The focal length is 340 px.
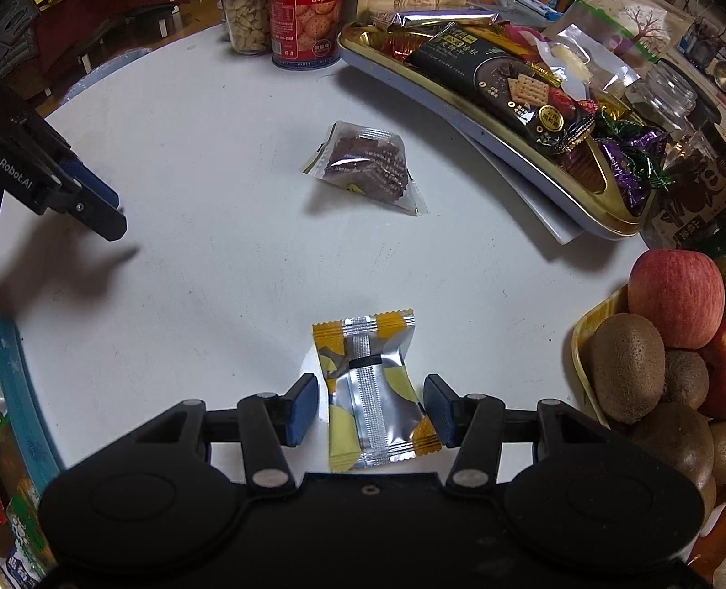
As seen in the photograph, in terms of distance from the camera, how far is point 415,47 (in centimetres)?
22.7

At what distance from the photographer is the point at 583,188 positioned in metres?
0.174

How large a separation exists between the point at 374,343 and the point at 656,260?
0.187 meters

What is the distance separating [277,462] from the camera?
0.061 m

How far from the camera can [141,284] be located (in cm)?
18.8

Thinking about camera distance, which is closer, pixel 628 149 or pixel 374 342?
pixel 374 342

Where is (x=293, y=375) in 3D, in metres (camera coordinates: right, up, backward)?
(-0.037, -0.043, -0.174)

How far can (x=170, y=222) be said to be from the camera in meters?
0.209

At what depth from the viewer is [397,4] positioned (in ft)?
0.791

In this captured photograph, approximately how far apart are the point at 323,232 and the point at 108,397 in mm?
173

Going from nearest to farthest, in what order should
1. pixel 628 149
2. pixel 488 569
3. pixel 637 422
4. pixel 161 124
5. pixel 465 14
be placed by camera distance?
pixel 488 569
pixel 637 422
pixel 628 149
pixel 465 14
pixel 161 124

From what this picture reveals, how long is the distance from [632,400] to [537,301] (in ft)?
0.295

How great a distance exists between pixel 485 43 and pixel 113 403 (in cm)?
35.1

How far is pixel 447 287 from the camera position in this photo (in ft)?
0.658

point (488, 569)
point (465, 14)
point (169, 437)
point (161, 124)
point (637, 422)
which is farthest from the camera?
point (161, 124)

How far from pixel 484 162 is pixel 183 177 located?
0.239 metres

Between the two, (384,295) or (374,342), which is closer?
(374,342)

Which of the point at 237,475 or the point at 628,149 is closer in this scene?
the point at 237,475

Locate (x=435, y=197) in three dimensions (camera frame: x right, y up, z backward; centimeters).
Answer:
(5.1, 6.9, -23.0)

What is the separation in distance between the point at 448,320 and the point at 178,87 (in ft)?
1.186

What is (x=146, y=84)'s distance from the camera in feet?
0.953

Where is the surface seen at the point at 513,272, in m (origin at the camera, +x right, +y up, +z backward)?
(0.099, 0.015, -0.209)

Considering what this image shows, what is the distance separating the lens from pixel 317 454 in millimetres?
157
